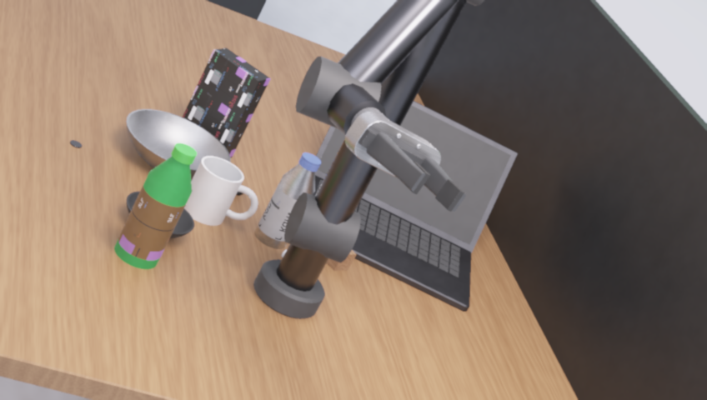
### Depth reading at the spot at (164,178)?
Around 5.6 feet.

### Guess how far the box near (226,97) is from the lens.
Roughly 6.9 feet from the viewpoint.

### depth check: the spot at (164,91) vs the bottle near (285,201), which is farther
The spot at (164,91) is the farther one.

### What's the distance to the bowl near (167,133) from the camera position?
Approximately 6.9 feet.

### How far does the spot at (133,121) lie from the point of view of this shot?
Maybe 6.7 feet.

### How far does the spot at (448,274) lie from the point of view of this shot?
Roughly 7.1 feet.

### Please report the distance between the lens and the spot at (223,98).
I'd estimate 7.0 feet.

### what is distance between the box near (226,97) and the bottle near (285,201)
About 0.8 feet apart.

